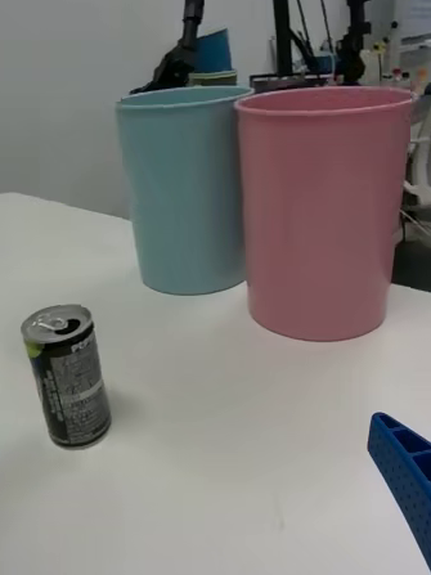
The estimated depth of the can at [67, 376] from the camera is 36 centimeters.
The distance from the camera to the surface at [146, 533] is 32 centimeters.
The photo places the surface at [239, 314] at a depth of 57 centimeters.
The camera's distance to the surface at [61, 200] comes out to 181 centimeters.
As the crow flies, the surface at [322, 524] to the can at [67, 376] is 20 centimeters.
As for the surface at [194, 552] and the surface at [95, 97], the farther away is the surface at [95, 97].
